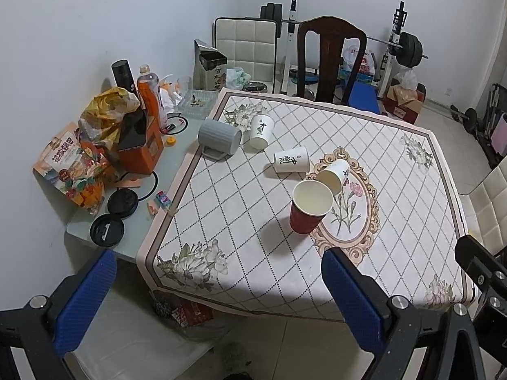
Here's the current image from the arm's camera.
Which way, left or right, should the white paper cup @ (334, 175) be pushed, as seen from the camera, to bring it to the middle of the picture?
Left.
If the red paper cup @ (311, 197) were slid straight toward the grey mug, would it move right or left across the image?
Left.
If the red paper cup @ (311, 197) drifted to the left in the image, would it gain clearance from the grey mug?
No.
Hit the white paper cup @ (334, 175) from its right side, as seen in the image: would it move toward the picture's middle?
Yes.
